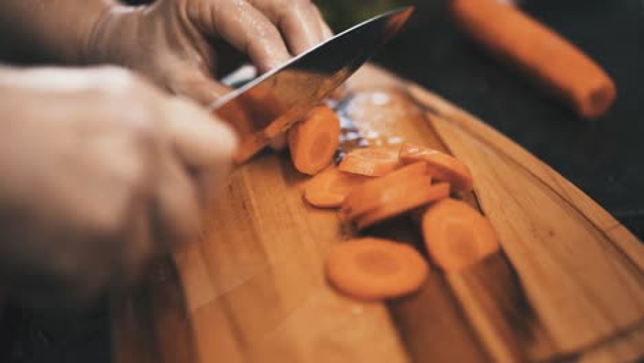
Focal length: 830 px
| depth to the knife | 48.0 centimeters. |
